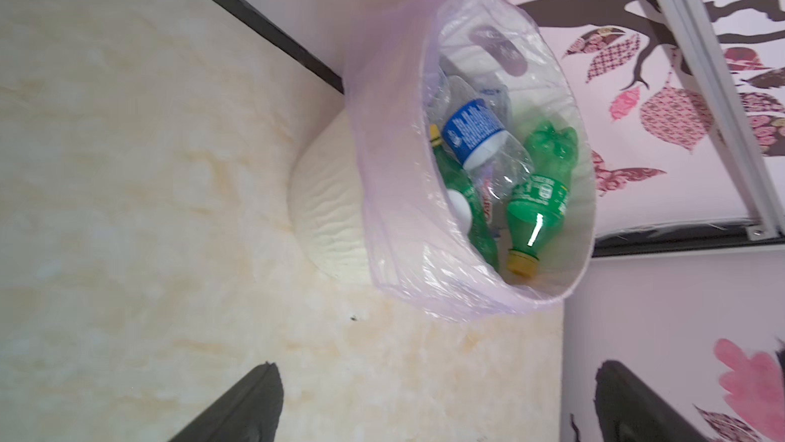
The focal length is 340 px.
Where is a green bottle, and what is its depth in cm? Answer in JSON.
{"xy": [538, 199], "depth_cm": 34.4}
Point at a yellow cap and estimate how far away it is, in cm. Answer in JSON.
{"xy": [521, 264], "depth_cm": 34.9}
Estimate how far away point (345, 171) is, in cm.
30.3
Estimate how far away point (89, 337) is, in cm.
30.2
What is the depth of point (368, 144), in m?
0.25
